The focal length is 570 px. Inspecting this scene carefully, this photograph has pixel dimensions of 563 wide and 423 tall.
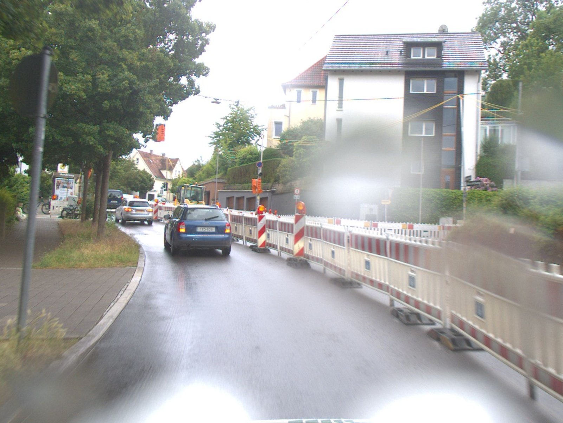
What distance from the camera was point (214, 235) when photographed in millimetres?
15760

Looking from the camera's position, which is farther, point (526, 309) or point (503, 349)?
point (503, 349)

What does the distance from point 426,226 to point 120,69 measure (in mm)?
21825

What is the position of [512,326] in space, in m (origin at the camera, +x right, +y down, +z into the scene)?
(2.09, 0.99, 5.07)

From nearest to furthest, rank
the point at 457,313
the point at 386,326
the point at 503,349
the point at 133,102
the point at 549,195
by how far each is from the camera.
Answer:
the point at 503,349 < the point at 457,313 < the point at 386,326 < the point at 133,102 < the point at 549,195

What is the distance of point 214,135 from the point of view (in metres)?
77.3

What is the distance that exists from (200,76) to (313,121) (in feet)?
119

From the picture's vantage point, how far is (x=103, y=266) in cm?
1325

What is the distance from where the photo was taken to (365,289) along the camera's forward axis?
1060 centimetres

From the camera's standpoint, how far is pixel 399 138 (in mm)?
38331

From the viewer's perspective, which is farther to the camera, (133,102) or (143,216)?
(143,216)

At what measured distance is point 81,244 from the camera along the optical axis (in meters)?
15.8

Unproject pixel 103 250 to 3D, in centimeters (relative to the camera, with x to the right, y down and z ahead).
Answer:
(-463, 96, 1499)

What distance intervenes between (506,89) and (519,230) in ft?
115

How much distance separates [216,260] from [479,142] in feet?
87.8

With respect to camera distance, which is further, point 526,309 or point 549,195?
point 549,195

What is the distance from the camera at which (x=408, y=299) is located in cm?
814

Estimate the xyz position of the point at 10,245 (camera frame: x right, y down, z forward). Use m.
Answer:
(-8.40, 1.01, 17.99)

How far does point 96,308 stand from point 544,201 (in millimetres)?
15347

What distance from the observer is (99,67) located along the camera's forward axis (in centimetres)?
1561

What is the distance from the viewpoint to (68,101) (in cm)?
1534

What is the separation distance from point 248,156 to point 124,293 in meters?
43.2

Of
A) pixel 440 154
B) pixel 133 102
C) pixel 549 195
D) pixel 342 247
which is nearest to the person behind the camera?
pixel 342 247
